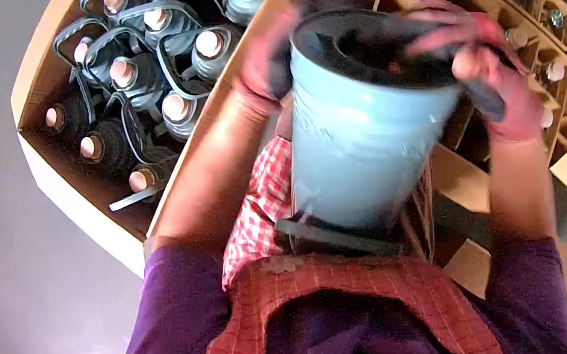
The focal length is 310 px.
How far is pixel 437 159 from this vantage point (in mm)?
578

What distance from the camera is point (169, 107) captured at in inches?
19.28

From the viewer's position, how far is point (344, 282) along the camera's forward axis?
0.796 ft

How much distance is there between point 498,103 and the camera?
16.8 cm

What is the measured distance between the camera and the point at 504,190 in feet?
0.85

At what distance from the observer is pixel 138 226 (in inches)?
18.69

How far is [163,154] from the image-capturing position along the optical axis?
555mm

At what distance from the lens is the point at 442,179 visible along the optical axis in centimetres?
60.0
